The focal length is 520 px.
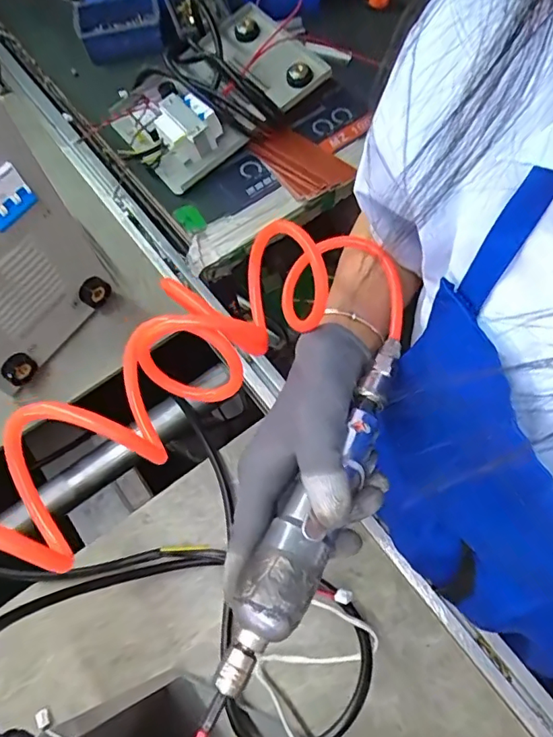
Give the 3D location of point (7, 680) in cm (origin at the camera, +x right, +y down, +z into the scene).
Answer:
(-28.7, 33.3, 55.3)

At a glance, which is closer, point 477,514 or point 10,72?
point 477,514

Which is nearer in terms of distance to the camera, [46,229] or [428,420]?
[428,420]

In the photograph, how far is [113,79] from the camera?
3.238 feet

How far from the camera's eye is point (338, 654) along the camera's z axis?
489 mm

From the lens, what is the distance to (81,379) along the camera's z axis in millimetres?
695

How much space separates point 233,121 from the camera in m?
0.765

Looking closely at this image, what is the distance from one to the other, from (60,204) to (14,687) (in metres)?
0.526

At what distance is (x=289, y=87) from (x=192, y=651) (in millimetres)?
786

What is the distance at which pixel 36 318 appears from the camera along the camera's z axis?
643mm

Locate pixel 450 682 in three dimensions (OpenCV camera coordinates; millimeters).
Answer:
(181, 327, 528)

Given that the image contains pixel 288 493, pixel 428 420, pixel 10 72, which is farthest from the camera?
pixel 10 72

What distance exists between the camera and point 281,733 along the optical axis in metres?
0.516

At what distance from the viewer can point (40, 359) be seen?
0.680 meters

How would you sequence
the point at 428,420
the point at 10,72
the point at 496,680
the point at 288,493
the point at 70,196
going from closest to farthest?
the point at 288,493 → the point at 428,420 → the point at 496,680 → the point at 70,196 → the point at 10,72

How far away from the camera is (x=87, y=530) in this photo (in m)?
0.854

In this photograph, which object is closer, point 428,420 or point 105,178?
point 428,420

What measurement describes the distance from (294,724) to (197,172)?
71.0 cm

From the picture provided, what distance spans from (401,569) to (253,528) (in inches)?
12.63

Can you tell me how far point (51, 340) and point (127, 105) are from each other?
400mm

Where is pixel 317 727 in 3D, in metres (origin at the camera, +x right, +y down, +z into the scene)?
(0.042, 0.368, 0.522)

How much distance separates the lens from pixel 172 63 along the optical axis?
2.683ft

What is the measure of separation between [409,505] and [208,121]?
1.954 ft
